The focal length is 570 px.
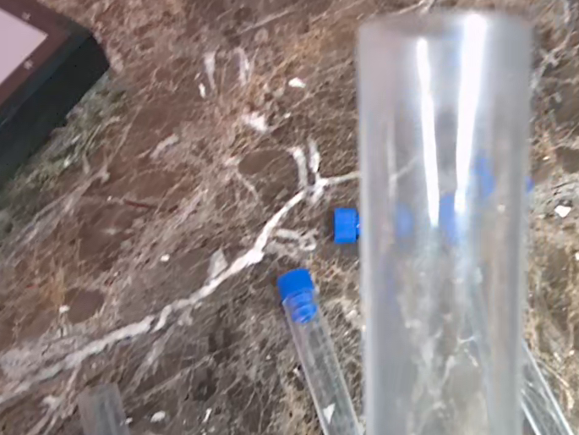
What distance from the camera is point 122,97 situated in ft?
1.08

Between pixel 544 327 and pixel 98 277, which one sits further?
pixel 98 277

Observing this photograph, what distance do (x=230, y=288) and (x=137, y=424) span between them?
0.06m

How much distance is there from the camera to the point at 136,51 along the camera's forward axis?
0.34 metres

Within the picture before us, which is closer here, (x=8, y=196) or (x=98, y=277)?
(x=98, y=277)

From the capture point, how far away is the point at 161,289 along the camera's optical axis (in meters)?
0.29

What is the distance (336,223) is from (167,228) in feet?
0.27

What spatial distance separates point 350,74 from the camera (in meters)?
0.32

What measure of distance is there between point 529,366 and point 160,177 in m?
0.20

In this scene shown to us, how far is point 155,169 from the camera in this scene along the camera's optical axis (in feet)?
1.02

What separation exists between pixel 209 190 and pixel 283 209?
0.04 metres

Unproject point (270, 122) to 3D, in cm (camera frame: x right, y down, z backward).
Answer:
(-0.7, -4.8, -31.4)

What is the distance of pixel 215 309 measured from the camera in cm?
27.8

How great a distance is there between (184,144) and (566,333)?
0.21 meters

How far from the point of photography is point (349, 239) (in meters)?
0.28

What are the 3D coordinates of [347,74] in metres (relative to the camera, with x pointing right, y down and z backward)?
(0.035, -0.076, -0.320)

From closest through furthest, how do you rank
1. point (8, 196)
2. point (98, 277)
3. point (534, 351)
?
point (534, 351) → point (98, 277) → point (8, 196)

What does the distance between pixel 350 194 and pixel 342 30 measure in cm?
10.0

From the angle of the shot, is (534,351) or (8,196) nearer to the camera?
(534,351)

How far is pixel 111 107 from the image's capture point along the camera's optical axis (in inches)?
12.93

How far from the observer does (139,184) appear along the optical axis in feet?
1.01

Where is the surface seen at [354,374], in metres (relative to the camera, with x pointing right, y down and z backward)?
(0.031, 0.066, -0.257)

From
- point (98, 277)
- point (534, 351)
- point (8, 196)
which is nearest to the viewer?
point (534, 351)
